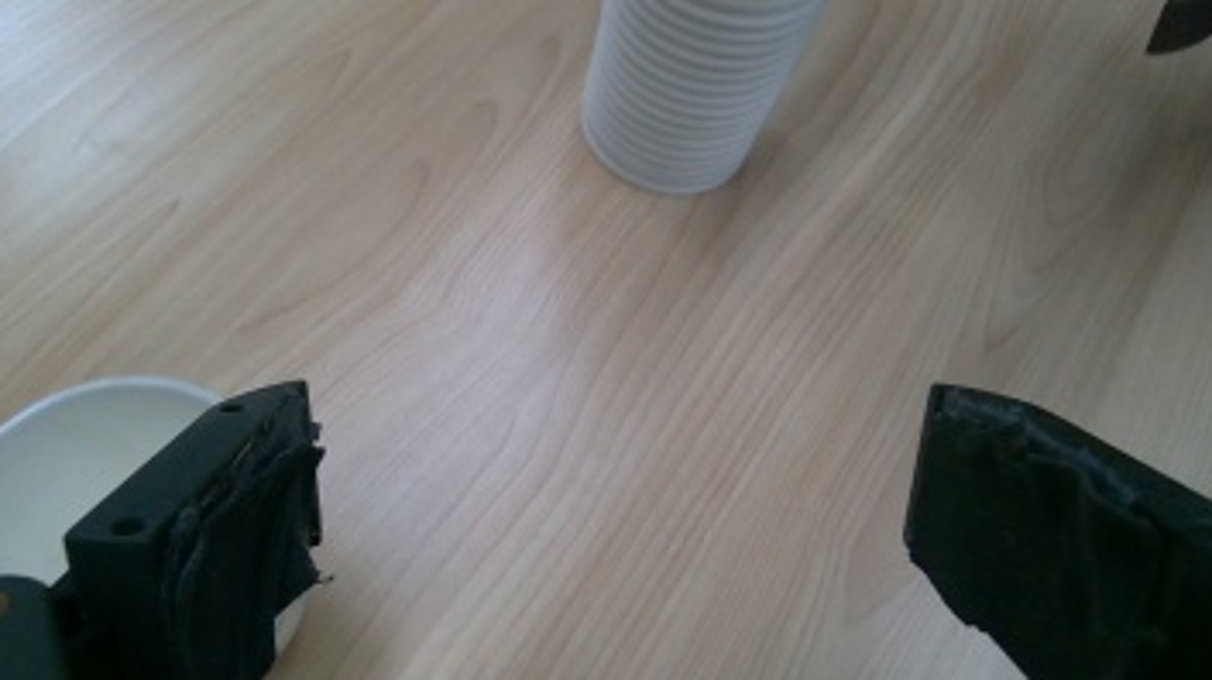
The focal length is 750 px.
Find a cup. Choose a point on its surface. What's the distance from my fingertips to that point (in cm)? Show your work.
Where the fingertips would meet: at (606, 454), depth ≈ 11.2 cm
Cup: at (691, 60), depth ≈ 24.0 cm
Forward = object depth − fingertip depth = 24.0 − 11.2 = 12.8 cm
Right of the fingertips ≈ 4.0 cm
Down from the fingertips ≈ -12.0 cm
Distance = √(forward² + right² + down²) = √(12.8² + 4.0² + (-12.0)²) = 18.0 cm
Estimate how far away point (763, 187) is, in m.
0.307
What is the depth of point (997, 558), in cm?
8.3
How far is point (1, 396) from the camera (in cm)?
24.5
